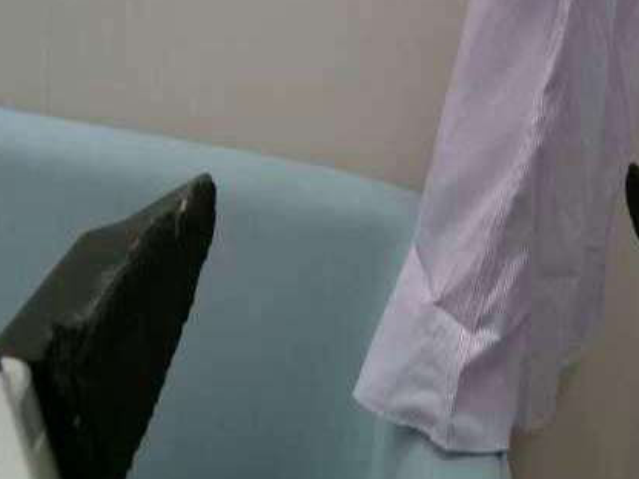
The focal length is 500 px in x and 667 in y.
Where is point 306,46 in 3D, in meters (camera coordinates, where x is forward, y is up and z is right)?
(0.735, 0.213, -0.018)

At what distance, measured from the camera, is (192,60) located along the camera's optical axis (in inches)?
29.74

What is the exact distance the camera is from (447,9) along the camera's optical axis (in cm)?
70.4

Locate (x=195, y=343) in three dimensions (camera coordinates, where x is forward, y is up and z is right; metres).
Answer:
(0.640, -0.094, -0.148)

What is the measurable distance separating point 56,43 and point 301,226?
17.80 inches

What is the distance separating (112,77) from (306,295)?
0.402 metres

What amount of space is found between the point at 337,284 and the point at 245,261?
11.4 cm

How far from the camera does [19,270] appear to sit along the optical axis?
653 millimetres

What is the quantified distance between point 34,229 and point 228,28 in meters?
0.319

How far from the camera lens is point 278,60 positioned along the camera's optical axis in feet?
2.435

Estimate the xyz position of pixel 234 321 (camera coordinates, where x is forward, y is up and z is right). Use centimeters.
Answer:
(63.6, -7.5, -10.2)

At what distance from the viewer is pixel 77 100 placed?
0.785 meters

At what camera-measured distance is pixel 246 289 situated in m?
0.629

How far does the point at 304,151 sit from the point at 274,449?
0.317m

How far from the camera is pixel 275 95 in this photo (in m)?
0.751

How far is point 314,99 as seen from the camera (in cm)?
74.6

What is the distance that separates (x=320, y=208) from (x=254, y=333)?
143mm

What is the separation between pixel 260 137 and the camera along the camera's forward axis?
0.762m
